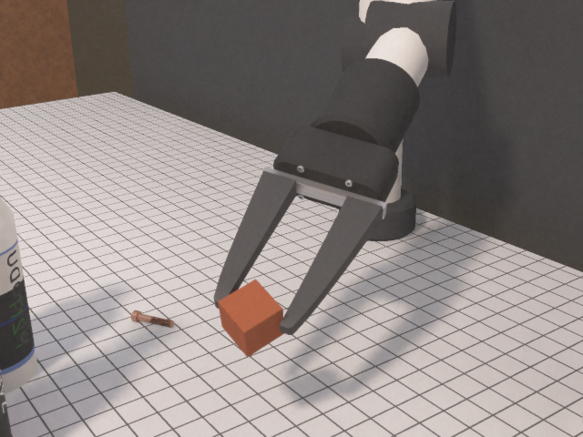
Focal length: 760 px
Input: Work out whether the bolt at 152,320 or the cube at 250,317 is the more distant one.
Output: bolt
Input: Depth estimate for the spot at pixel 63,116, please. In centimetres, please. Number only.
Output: 127.0
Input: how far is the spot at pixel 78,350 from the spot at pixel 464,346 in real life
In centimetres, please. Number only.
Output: 29.0
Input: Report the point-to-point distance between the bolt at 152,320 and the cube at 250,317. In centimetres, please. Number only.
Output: 19.6
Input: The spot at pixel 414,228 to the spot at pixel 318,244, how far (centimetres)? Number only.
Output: 10.7
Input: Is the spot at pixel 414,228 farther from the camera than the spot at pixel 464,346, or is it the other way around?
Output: spot at pixel 414,228
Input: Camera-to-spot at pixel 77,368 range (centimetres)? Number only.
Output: 54.4
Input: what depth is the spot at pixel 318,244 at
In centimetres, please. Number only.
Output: 74.9
